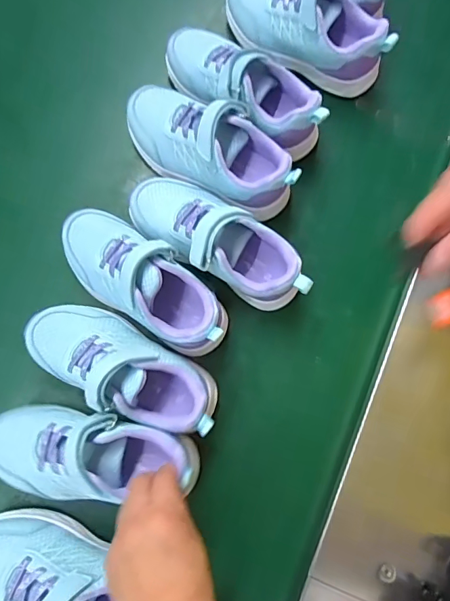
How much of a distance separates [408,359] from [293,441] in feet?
0.522

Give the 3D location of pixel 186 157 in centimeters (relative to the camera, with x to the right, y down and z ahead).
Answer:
(-3.9, -14.3, 43.4)

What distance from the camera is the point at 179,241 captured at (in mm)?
410

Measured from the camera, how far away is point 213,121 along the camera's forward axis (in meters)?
0.405

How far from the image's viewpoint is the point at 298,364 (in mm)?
449

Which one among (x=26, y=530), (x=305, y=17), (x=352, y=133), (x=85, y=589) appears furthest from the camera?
(x=352, y=133)

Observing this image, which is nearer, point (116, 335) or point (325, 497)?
point (116, 335)

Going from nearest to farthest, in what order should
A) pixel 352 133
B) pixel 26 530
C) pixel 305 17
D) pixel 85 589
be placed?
pixel 85 589 → pixel 26 530 → pixel 305 17 → pixel 352 133

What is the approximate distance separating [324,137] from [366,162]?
0.058 m

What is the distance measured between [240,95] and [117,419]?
1.060ft

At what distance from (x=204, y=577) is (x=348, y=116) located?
1.522ft

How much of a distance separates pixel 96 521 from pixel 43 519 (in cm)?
4.9

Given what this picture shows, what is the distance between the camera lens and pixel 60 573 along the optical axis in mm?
352

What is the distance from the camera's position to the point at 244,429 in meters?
0.443

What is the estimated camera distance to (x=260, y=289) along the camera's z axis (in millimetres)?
399

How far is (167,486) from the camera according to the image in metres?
0.320

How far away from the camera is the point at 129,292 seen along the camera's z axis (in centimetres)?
38.3

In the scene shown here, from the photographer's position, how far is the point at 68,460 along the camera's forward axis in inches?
14.29

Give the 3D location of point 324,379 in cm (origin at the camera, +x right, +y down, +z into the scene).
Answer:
(10.4, 8.2, 45.0)

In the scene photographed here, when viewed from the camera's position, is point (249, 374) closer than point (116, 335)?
No

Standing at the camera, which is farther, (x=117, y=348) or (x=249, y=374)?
(x=249, y=374)

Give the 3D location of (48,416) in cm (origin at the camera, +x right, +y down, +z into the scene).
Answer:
(-15.8, 10.3, 38.7)

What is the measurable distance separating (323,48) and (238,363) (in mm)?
337
